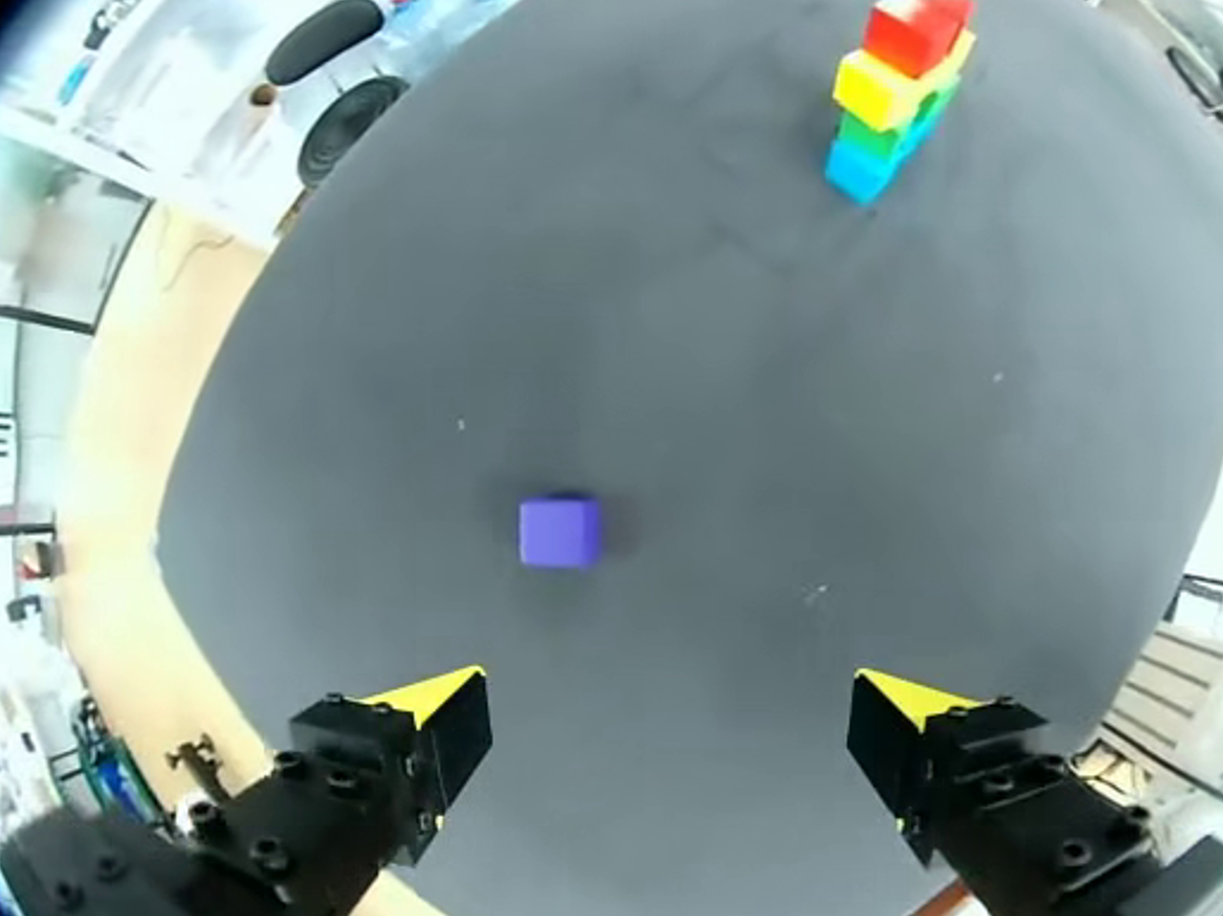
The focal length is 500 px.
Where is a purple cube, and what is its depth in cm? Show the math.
Location: (560, 534)
Endpoints: (560, 498), (560, 567)
Size in the image = 567 - 498 = 69 px
True size ≈ 3.1 cm
Depth = focal length × true size / size in the image = 500 × 3.1 / 69 = 22.5 cm
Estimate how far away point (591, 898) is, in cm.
24.7
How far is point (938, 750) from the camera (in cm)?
6.8
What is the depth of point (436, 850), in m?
0.255
